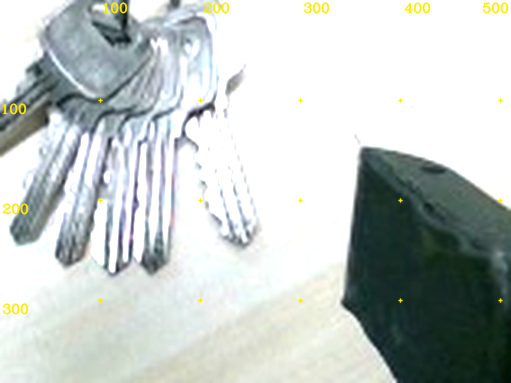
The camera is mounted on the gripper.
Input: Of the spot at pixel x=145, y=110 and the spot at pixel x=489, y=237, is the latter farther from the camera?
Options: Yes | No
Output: No
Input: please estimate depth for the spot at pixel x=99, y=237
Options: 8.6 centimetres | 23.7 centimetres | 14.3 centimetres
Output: 14.3 centimetres
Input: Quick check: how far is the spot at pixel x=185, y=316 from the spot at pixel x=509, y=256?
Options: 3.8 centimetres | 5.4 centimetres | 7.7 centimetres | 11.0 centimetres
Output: 7.7 centimetres
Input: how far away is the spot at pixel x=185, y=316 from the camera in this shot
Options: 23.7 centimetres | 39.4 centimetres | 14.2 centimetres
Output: 14.2 centimetres
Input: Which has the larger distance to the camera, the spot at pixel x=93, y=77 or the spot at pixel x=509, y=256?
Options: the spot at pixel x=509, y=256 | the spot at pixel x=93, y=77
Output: the spot at pixel x=93, y=77
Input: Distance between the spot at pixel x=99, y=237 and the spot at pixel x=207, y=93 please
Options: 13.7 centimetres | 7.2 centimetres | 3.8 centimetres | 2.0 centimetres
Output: 3.8 centimetres
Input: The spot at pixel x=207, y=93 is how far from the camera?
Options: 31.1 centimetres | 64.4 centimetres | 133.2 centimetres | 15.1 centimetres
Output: 15.1 centimetres
